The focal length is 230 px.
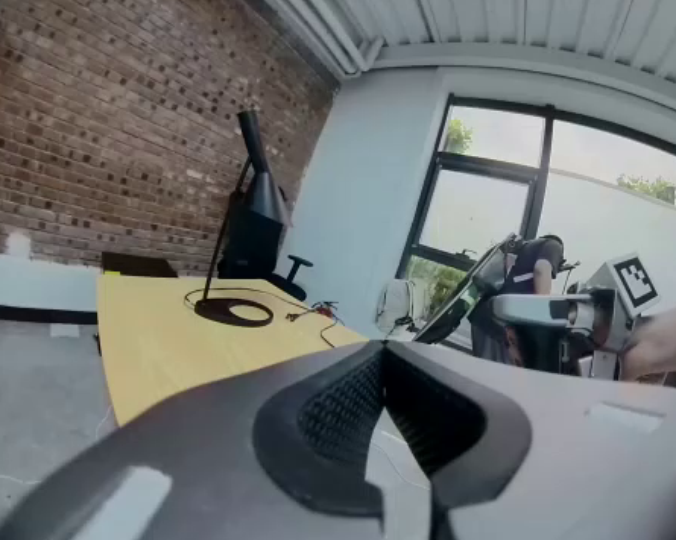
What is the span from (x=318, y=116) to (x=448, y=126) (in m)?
1.299

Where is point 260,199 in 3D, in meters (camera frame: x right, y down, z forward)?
(-0.190, -0.165, 0.531)

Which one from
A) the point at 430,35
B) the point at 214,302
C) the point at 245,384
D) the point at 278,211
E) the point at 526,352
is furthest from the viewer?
the point at 430,35

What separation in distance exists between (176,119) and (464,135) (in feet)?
7.345

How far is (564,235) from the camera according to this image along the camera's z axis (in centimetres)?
118.5

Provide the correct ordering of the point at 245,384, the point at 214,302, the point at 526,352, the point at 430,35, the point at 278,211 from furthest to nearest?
the point at 430,35, the point at 214,302, the point at 278,211, the point at 526,352, the point at 245,384

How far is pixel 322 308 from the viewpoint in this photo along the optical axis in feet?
5.996

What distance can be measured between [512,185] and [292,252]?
2070 mm

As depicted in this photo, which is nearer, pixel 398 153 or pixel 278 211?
pixel 278 211

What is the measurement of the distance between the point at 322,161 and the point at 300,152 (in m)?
0.238

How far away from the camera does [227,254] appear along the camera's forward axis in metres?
1.357

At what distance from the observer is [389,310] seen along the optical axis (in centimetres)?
169.1

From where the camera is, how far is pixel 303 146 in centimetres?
201.5

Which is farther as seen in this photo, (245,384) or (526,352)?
(526,352)

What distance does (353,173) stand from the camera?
1.907 meters

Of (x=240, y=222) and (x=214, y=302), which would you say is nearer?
(x=214, y=302)

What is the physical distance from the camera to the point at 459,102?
62.05 inches

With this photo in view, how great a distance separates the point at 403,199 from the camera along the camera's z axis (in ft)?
5.473

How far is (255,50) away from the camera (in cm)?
124.4

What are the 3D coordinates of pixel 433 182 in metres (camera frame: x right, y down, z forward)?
(0.813, -0.743, 1.746)

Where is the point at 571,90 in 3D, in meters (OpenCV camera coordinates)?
(1.742, -1.314, 0.833)

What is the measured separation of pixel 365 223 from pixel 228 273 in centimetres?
108.0

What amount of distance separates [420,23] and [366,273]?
7.299ft
